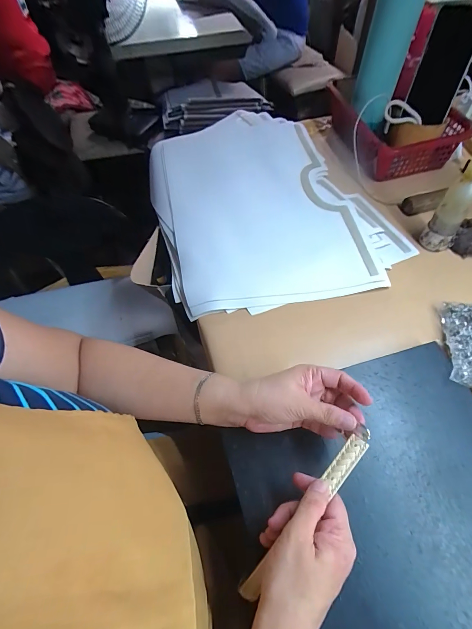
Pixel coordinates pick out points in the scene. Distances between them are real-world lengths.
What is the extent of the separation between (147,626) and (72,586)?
50 millimetres

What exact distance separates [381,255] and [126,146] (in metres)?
1.031

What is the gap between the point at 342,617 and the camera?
210mm

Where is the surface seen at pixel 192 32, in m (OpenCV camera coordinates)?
(-0.135, -0.950, 1.295)

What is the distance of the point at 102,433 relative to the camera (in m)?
0.218

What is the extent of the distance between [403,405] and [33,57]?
1836 millimetres

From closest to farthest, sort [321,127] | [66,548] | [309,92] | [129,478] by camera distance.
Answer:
[66,548]
[129,478]
[321,127]
[309,92]

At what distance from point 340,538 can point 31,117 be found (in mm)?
1271

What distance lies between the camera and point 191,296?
46.3 cm

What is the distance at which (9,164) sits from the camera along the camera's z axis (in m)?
1.080

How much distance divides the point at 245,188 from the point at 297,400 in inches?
19.20

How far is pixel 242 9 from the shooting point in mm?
1367

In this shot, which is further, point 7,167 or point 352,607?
point 7,167

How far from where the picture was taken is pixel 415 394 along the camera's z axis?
0.329m

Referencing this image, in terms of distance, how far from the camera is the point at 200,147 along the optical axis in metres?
0.685

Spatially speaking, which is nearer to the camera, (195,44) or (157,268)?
(157,268)

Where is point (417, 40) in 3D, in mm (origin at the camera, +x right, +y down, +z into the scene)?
(331, -467, 612)

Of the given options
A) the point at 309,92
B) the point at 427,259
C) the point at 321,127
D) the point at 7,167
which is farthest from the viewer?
the point at 309,92

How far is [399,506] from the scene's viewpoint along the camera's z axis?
26.2 centimetres

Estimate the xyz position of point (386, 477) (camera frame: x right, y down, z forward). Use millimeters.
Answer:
(162, 179, 280)

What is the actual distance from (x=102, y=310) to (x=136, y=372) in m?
0.438

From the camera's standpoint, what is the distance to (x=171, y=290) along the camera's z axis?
49.4cm

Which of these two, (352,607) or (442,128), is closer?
(352,607)
